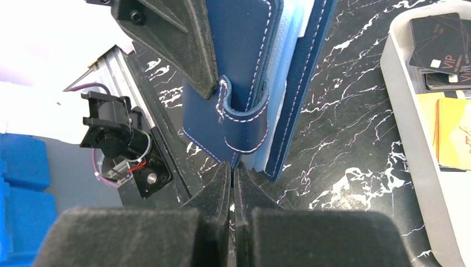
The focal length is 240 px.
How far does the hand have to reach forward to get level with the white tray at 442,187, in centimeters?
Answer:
3.2
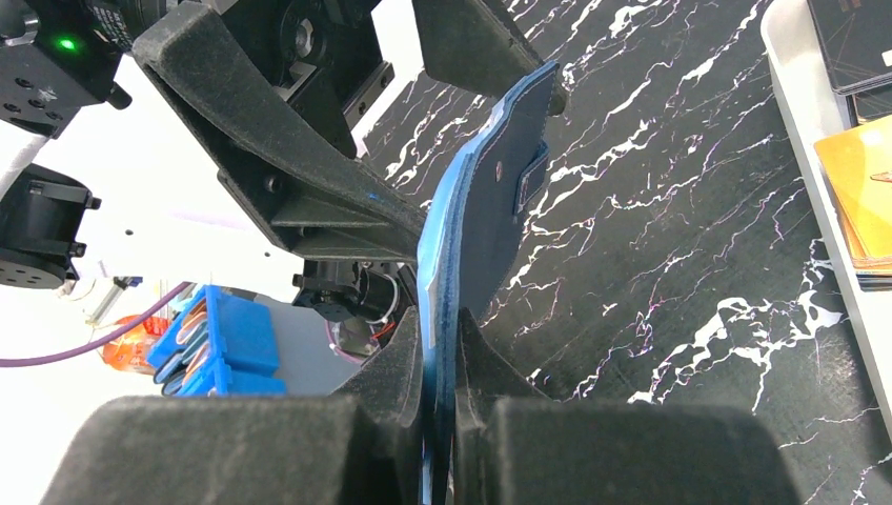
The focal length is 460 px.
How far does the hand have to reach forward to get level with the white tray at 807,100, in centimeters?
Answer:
23.3
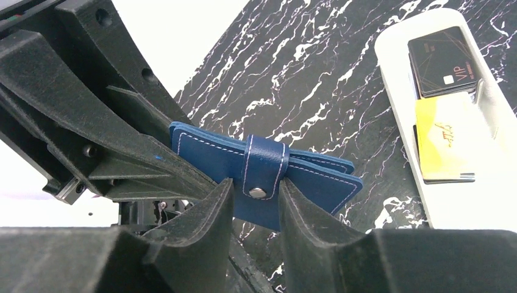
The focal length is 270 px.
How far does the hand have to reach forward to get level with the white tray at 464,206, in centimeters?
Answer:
6.6
